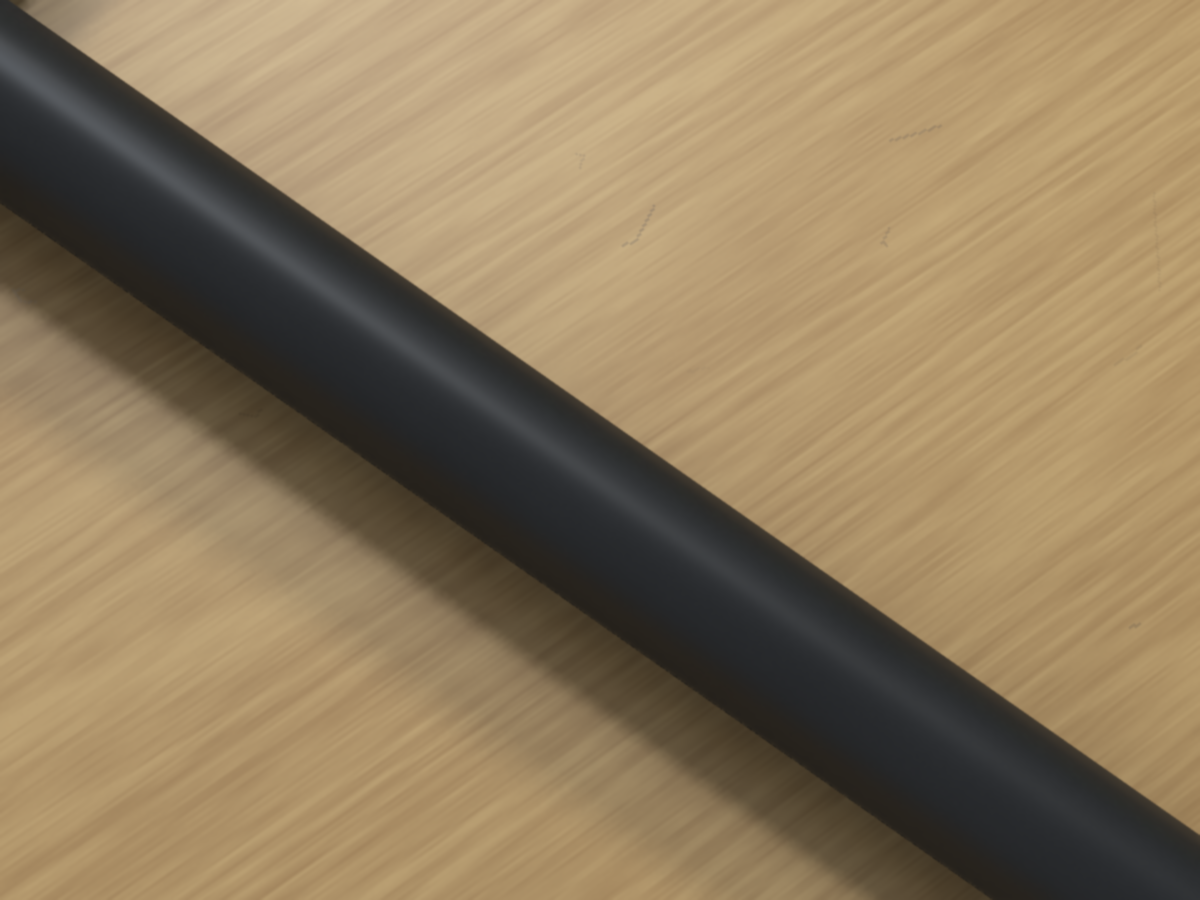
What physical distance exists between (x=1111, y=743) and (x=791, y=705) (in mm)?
58

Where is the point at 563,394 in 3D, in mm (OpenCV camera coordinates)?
(-5, -8, 525)

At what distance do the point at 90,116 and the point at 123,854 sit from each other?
0.105 m

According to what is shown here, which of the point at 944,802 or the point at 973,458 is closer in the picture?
the point at 944,802

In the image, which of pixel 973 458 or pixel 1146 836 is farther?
pixel 973 458

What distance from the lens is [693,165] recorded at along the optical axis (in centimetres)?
56.0

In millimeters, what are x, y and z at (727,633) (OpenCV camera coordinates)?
(18, 26, 516)

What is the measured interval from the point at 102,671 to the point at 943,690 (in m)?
0.120

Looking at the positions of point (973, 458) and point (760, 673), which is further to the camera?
point (973, 458)

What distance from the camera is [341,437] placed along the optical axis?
524mm

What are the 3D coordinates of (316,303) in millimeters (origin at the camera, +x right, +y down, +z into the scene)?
(-40, -21, 517)

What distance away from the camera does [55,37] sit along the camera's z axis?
0.527 metres

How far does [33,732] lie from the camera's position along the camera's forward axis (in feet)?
1.701

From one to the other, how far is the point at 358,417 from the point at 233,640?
3.8cm

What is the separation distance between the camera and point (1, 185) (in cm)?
52.2

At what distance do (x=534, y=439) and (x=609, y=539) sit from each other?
0.018 m

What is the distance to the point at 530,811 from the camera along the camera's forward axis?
52.8 cm

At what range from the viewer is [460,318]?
52.7 centimetres

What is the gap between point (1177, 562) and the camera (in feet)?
1.824

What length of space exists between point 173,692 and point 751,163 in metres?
0.122

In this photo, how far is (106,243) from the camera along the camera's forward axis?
0.520 meters
